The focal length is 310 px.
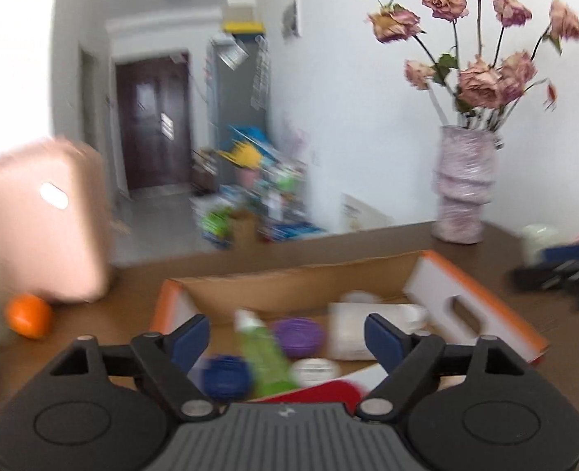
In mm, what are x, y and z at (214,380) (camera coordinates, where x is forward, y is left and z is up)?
(257, 70, -135)

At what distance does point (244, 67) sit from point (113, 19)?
2411 mm

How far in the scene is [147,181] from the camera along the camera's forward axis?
429.2cm

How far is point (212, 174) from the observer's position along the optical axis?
3.722 meters

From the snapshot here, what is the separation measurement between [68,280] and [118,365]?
40.0 cm

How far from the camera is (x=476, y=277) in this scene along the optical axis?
45.1cm

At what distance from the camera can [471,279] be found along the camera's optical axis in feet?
1.468

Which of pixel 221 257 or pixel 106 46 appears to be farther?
pixel 106 46

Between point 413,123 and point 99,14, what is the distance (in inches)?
162.16

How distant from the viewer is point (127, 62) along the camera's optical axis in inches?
139.84

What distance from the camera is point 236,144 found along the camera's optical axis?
2.703 m

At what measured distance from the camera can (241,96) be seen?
274.8 cm

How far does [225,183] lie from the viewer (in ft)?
9.918

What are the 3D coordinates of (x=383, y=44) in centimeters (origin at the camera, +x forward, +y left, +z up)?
(103.9, -38.5, 78.2)

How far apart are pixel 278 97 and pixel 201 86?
7.227 ft

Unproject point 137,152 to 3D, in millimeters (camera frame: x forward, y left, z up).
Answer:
(4094, 2274, 1257)

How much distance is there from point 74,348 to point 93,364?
0.046ft

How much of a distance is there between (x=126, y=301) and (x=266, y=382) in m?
0.277

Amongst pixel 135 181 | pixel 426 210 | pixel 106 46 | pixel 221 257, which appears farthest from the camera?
pixel 135 181

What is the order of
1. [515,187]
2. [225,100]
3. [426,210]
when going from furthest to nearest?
[225,100]
[426,210]
[515,187]

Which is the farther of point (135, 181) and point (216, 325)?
point (135, 181)

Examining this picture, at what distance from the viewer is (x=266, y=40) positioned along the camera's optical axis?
8.440 feet

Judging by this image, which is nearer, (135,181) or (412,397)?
(412,397)
